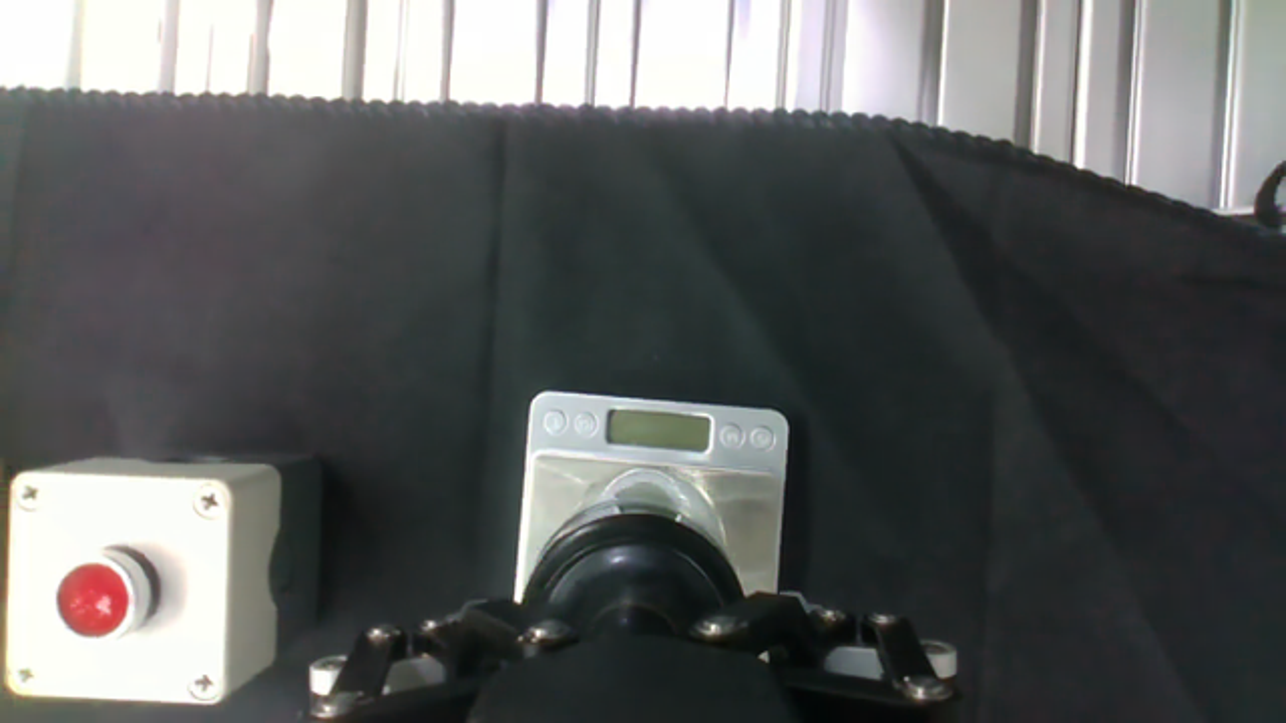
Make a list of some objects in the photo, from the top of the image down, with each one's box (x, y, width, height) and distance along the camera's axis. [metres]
- silver digital scale: [514, 392, 276, 208], 0.373 m
- red button white box: [4, 458, 279, 247], 0.302 m

